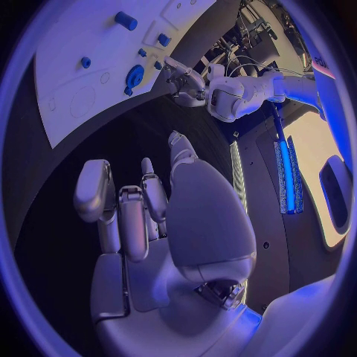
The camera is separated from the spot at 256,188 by 132 centimetres.
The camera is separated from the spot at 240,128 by 236 centimetres.
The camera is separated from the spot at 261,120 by 201 centimetres.
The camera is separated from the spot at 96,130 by 25 centimetres.
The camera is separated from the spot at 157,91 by 44 centimetres.
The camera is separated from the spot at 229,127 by 246 centimetres.
